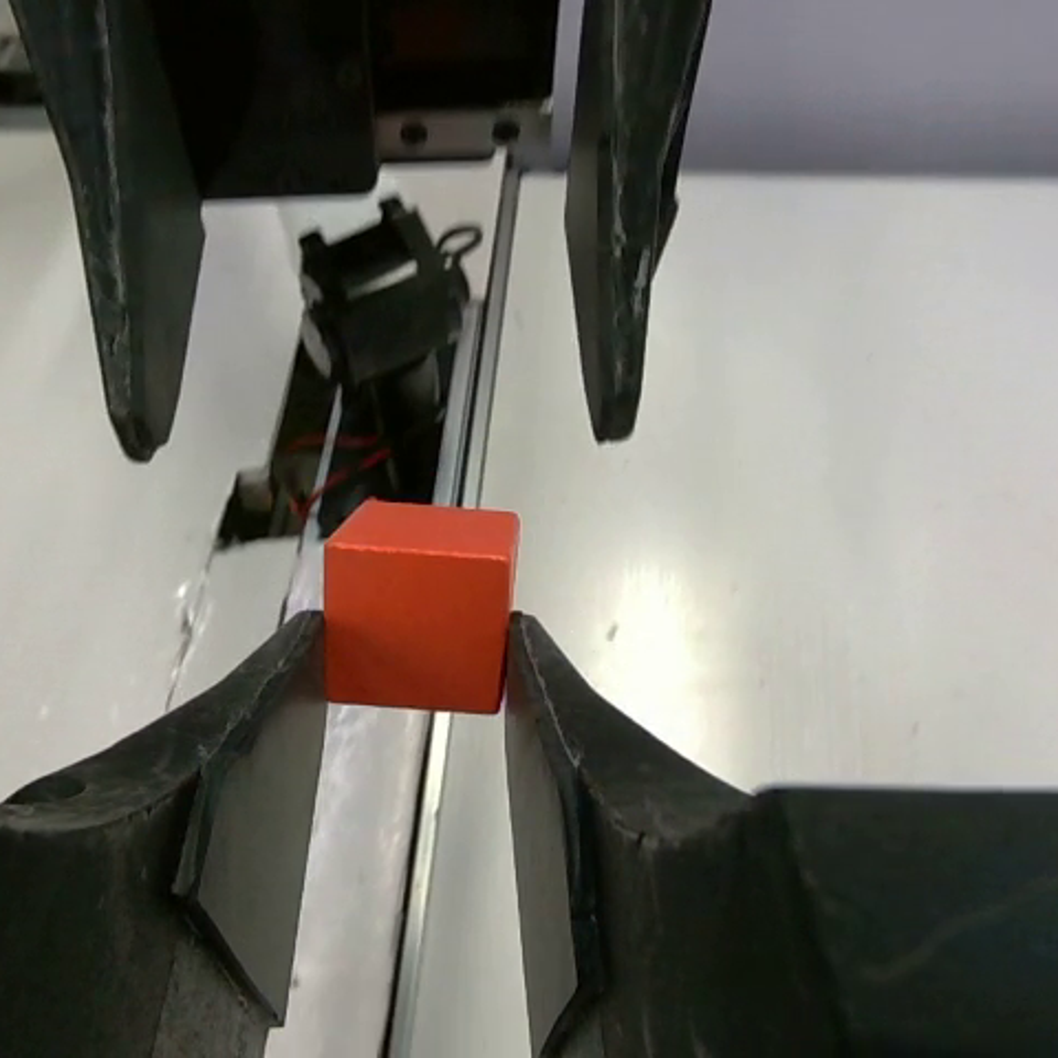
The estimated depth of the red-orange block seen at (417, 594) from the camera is 138 millimeters.
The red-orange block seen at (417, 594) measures 30 millimeters across.
